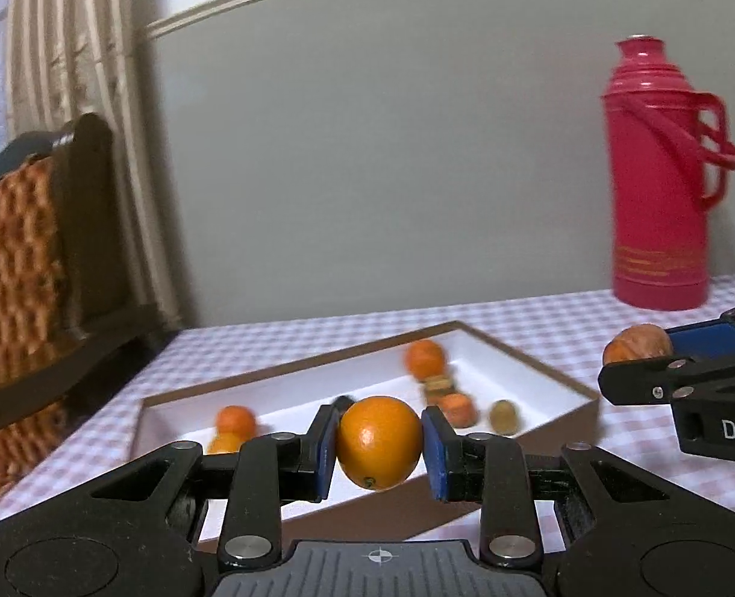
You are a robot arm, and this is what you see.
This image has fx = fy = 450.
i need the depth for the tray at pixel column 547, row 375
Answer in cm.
34.0
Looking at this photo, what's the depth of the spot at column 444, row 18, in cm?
57.6
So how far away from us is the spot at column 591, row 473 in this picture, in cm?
8.0
